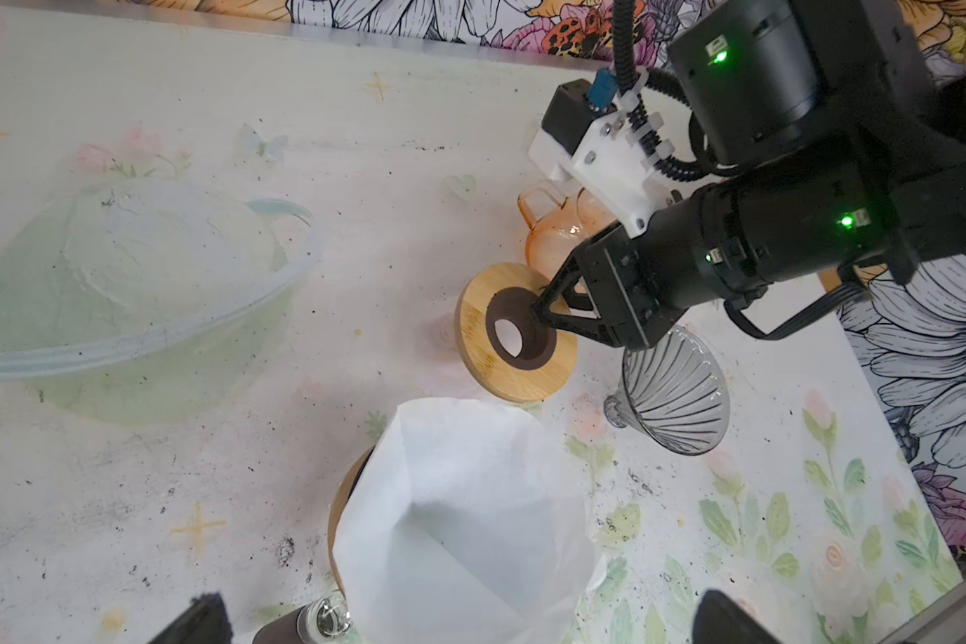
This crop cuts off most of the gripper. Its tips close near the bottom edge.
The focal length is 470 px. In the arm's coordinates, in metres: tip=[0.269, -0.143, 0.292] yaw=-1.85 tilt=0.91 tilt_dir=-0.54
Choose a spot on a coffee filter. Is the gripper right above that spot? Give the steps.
Coffee filter: at (465, 524)
Spot straight below the gripper: (375, 599)
Gap right in the image ≈ 0.054 m
Gap up in the image ≈ 0.030 m
Image right, in the arm's axes = (cos(yaw), sin(yaw)) = (cos(-1.85), sin(-1.85)) = (-0.276, -0.961)
Image up, in the arm's axes = (-sin(yaw), cos(yaw)) = (0.961, -0.276)
Move = gap right · image right + gap up · image up = 0.054 · (-0.276, -0.961) + 0.030 · (0.961, -0.276) = (0.014, -0.060) m
New position = tip + move = (0.269, -0.143) + (0.014, -0.060) = (0.283, -0.203) m
Length of the move = √(0.014² + (-0.060)²) = 0.062 m
Lined up (within 0.02 m)? 0.062 ≥ 0.02, so no
